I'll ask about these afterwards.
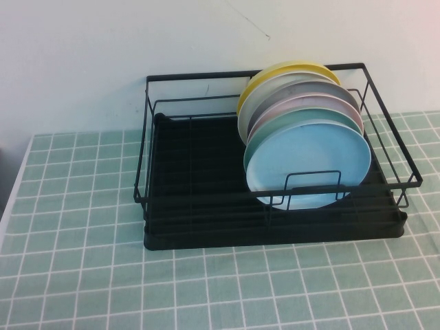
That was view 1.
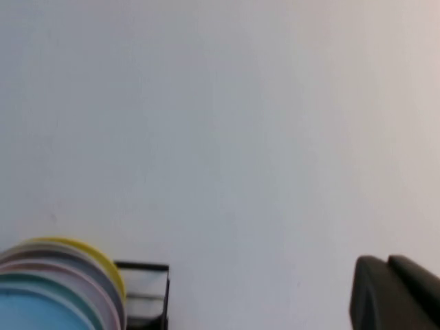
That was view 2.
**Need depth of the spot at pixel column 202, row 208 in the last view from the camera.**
It's about 45.6 centimetres away.

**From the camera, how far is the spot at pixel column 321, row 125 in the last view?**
Somewhere near 46.0 centimetres.

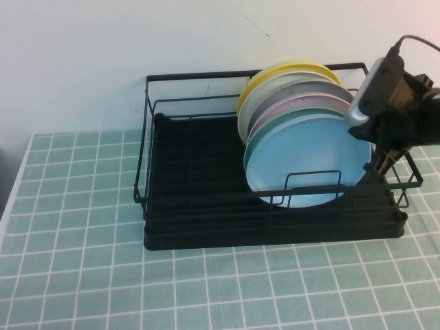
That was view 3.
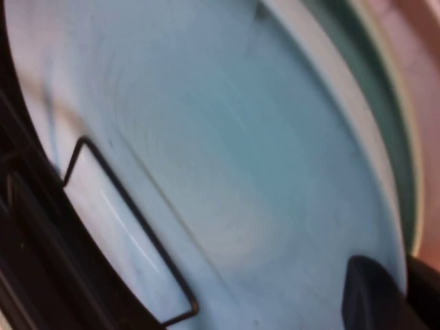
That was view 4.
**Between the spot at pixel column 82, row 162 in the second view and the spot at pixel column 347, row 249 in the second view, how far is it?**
I'd say 30.6 centimetres.

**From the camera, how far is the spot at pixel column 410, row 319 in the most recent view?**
Depth: 8.0 centimetres.

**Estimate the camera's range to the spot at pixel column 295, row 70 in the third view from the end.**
Somewhere near 45.7 centimetres.

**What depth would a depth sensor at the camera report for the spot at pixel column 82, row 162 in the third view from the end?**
That's 44.9 centimetres.

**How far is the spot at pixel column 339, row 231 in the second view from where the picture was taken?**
46.3 centimetres or so.

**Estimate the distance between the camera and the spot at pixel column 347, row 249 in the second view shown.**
Roughly 46.4 centimetres.

